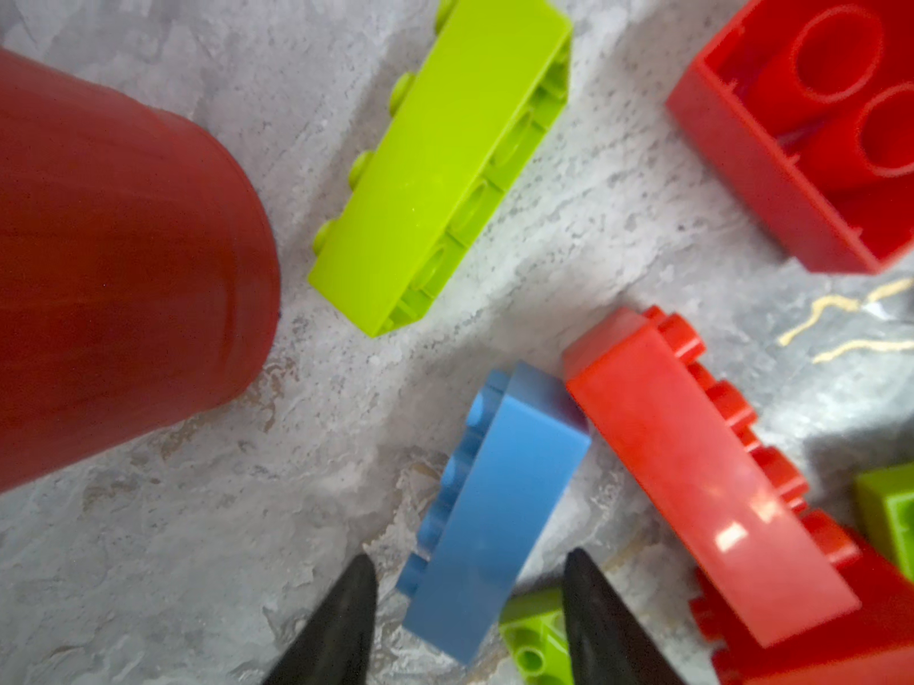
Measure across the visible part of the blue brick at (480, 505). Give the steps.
True size ≈ 2.5 cm
Edge pixels: (440, 484), (539, 537)
Apparent size = √((539 - 440)² + (537 - 484)²) = 112 px
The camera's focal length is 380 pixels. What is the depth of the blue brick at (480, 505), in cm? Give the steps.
Distance = focal length · true size / apparent size = 380 · 2.5 / 112 = 8.5 cm
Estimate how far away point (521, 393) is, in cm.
8.2
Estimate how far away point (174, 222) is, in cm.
8.9
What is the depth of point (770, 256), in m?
0.089
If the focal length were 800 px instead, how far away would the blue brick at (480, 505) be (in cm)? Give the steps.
Distance = focal length · true size / apparent size = 800 · 2.5 / 112 = 17.9 cm
